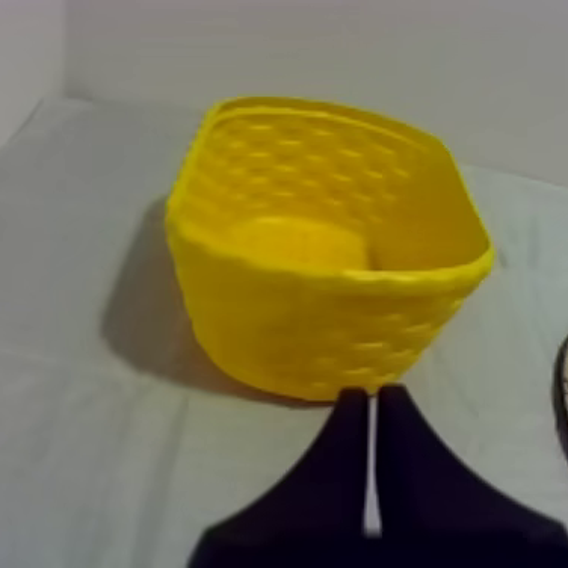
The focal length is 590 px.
**Question:** Would you mind estimating how wide the yellow basket at (328, 237) is (cm)? Tell me briefly.
**Answer:** The physical width of the yellow basket at (328, 237) comes out to 17.0cm.

